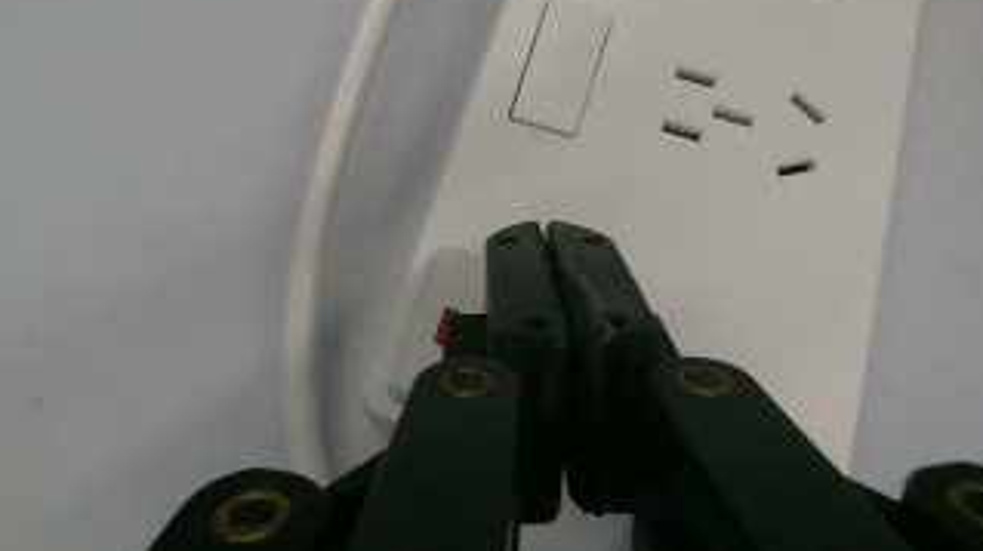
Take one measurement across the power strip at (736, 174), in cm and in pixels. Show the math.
Physical size ≈ 8.3 cm
Endpoints: (458, 135), (888, 196)
Size in pixels = √((888 - 458)² + (196 - 135)²) = 434 px
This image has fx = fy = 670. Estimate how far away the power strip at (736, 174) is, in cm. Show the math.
Depth = focal length × physical size / size in pixels = 670 × 8.3 / 434 = 12.8 cm
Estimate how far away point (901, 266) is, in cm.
14.9
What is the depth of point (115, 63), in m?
0.158
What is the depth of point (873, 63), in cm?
13.4
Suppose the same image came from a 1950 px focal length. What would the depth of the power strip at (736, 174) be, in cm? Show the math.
Depth = focal length × physical size / size in pixels = 1950 × 8.3 / 434 = 37.3 cm
